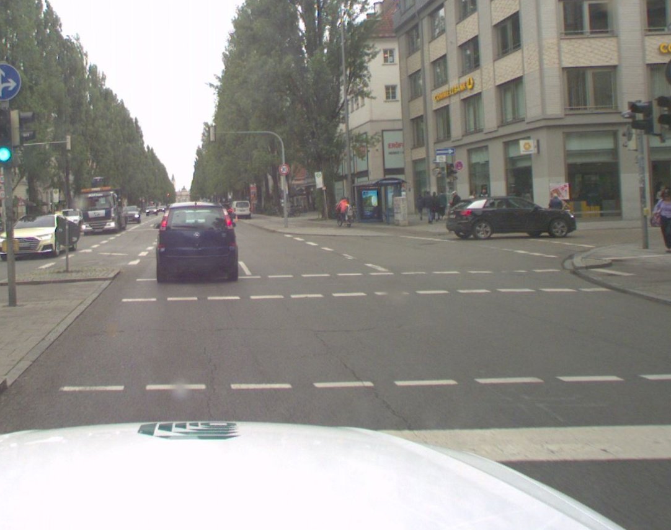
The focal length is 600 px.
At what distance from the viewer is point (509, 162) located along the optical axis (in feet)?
119

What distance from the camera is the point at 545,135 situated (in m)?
32.5

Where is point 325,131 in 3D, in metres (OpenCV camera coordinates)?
(-1.00, -9.37, 43.31)

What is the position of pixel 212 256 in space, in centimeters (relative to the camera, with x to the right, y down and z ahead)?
(-242, -15, 1141)

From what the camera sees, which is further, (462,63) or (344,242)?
(462,63)

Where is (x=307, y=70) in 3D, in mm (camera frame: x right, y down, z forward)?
(-2388, -14993, 46795)

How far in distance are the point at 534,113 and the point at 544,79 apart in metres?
1.81

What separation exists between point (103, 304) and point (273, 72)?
113 ft

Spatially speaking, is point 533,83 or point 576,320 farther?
point 533,83

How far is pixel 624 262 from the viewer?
51.3 feet

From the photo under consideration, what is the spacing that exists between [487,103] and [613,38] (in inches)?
266

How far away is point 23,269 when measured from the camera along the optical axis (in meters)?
15.0

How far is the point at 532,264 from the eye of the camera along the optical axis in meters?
15.6

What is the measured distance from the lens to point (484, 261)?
16441 millimetres

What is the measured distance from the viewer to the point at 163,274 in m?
11.4

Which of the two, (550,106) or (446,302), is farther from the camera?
(550,106)

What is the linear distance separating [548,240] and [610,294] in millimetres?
11008

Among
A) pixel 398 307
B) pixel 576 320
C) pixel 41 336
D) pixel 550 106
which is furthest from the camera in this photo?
pixel 550 106

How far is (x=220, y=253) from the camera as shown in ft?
37.6

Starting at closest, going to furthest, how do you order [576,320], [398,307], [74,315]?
[74,315] → [576,320] → [398,307]

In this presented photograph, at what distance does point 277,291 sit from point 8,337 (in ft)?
16.5

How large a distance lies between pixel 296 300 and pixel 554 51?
26.4m

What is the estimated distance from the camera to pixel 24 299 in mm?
9162
